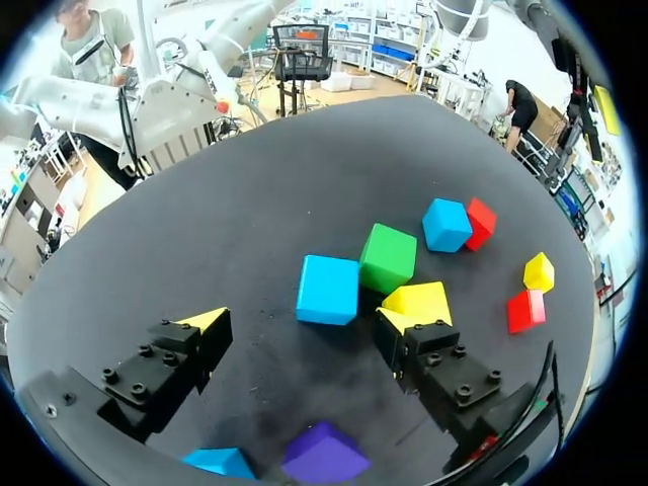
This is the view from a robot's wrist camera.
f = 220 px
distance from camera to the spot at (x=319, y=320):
11.5 centimetres
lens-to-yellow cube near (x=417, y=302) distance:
10.0 centimetres
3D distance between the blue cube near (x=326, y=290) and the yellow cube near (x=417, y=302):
5.0 centimetres
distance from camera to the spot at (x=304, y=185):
18.7 centimetres
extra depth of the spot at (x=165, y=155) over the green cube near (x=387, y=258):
28.5 centimetres
